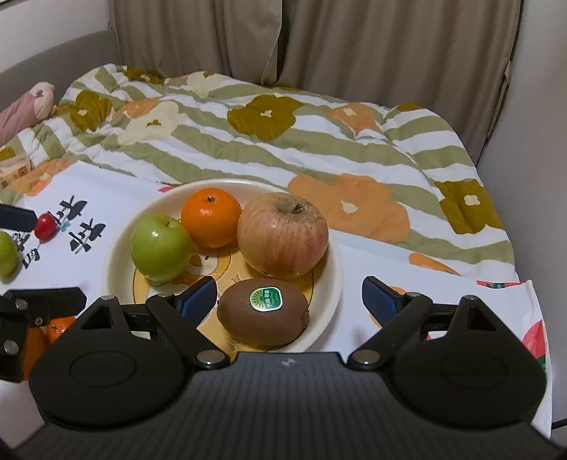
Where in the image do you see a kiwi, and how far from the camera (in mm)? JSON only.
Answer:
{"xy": [263, 317], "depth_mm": 163}

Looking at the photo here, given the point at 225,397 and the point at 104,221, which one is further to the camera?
the point at 104,221

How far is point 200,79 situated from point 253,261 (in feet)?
3.92

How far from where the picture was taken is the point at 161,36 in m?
1.10

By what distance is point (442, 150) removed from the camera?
75.4cm

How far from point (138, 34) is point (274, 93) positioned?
1.05 m

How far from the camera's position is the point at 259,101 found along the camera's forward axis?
2.946 ft

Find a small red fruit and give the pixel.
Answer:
[45, 226]

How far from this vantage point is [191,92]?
1.07 metres

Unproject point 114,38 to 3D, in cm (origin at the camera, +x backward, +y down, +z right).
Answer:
(-106.9, -109.3, -105.4)

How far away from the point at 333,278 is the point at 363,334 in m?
0.06

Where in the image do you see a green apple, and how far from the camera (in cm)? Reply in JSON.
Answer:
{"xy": [161, 246], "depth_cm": 18.1}

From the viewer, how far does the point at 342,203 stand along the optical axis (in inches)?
22.79

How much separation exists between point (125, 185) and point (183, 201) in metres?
0.13

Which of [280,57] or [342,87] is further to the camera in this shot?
[342,87]

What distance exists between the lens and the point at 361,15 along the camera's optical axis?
84.8 cm

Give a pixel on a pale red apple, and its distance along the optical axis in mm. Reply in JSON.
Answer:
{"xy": [282, 235], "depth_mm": 184}

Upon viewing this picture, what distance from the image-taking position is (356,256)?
26.0 centimetres

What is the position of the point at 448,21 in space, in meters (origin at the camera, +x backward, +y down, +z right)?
(-0.722, -0.833, 0.686)

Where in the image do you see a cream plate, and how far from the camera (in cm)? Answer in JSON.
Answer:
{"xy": [330, 280], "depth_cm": 20.2}

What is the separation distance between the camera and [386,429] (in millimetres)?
34

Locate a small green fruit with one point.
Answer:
(7, 253)

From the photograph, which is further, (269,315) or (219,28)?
(219,28)
